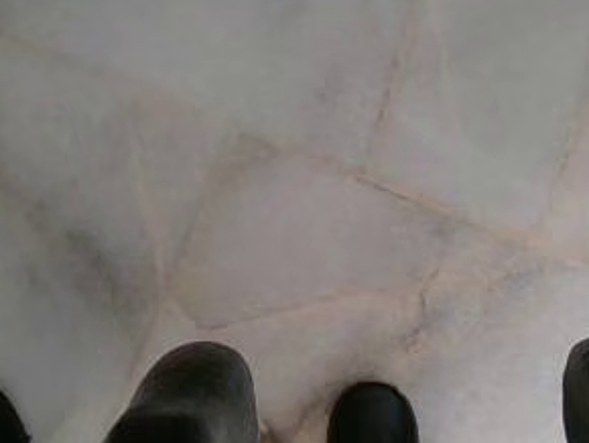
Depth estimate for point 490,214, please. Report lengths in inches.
about 25.4 in
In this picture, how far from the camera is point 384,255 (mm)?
about 648 mm
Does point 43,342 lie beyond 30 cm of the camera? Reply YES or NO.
YES
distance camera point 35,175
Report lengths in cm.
about 69.0 cm
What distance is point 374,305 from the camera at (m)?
about 0.643 m
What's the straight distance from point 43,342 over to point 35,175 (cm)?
about 13.7 cm
